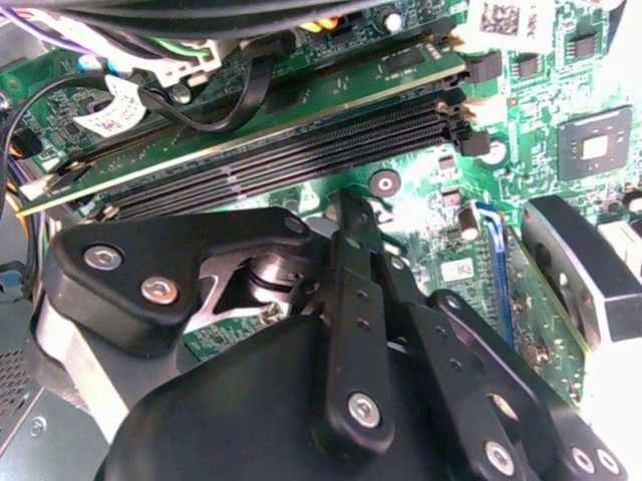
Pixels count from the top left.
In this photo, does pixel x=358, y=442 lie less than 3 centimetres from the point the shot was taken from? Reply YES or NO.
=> NO
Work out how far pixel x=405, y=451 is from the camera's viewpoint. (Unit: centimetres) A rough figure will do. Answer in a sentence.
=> Looking through the camera, pixel x=405, y=451 is about 7 centimetres away.
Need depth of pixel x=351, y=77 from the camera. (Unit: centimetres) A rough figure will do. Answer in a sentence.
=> Looking through the camera, pixel x=351, y=77 is about 11 centimetres away.
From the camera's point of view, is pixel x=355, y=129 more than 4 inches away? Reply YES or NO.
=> YES
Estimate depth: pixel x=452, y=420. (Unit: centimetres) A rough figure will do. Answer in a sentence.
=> Pixel x=452, y=420 has a depth from the camera of 7 centimetres.
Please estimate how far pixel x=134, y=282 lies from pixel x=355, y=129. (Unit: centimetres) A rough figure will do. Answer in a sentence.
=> The distance separating pixel x=134, y=282 and pixel x=355, y=129 is roughly 9 centimetres.
